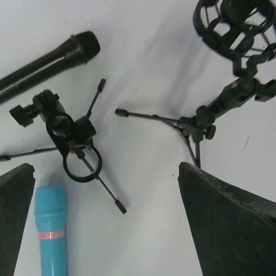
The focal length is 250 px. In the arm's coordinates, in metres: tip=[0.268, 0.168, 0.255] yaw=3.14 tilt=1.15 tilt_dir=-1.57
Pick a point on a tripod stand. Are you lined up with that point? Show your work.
Tripod stand: at (62, 129)
Where the gripper would land if it went straight down: (108, 190)
Error right in the picture ≈ -0.033 m
Error up in the picture ≈ 0.032 m
Picture right, in the arm's axes = (cos(yaw), sin(yaw)) = (cos(3.14), sin(3.14)) = (-1.000, 0.002)
Picture up, in the arm's axes = (-sin(yaw), cos(yaw)) = (-0.002, -1.000)
Move = error right × picture right + error up × picture up = -0.033 × (-1.000, 0.002) + 0.032 × (-0.002, -1.000) = (0.033, -0.032) m
New position = tip + move = (0.268, 0.168) + (0.033, -0.032) = (0.301, 0.136) m
Distance to move = √(0.033² + (-0.032)²) = 0.046 m
Lined up (within 0.02 m)? 0.046 ≥ 0.02, so no
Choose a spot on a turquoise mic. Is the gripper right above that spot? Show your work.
Turquoise mic: at (50, 230)
Where the gripper would land if it went straight down: (108, 190)
Error right in the picture ≈ -0.077 m
Error up in the picture ≈ -0.054 m
Picture right, in the arm's axes = (cos(yaw), sin(yaw)) = (cos(3.14), sin(3.14)) = (-1.000, 0.002)
Picture up, in the arm's axes = (-sin(yaw), cos(yaw)) = (-0.002, -1.000)
Move = error right × picture right + error up × picture up = -0.077 × (-1.000, 0.002) + (-0.054) × (-0.002, -1.000) = (0.077, 0.054) m
New position = tip + move = (0.268, 0.168) + (0.077, 0.054) = (0.345, 0.222) m
Distance to move = √(0.077² + 0.054²) = 0.094 m
Lined up (within 0.02 m)? 0.094 ≥ 0.02, so no
